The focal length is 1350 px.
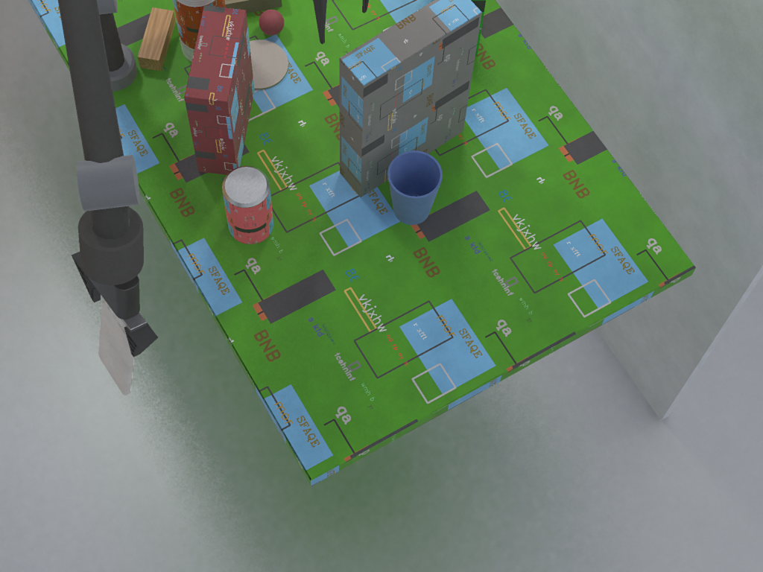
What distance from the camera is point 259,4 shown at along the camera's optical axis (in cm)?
213.1

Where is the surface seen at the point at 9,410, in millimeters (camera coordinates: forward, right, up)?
(2799, -770, -257)

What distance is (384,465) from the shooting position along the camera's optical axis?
2772 millimetres

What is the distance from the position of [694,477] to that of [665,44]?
1047mm

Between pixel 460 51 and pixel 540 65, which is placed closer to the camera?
pixel 460 51

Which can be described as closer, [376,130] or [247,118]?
[376,130]

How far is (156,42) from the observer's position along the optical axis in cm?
207.9

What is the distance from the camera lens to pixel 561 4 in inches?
92.43

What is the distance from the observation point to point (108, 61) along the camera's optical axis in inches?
79.68

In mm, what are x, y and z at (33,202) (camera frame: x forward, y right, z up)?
(3002, -771, 184)

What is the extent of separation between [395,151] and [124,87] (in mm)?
442

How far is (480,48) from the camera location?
2126 mm

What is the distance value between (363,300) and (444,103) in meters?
0.306

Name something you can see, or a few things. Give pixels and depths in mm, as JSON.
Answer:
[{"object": "coaster", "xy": [267, 63], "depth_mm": 2099}]

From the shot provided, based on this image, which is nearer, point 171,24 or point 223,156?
point 223,156

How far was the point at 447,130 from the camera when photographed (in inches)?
79.56

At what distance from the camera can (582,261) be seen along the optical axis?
1.975 meters

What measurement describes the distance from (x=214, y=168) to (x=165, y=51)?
0.226m
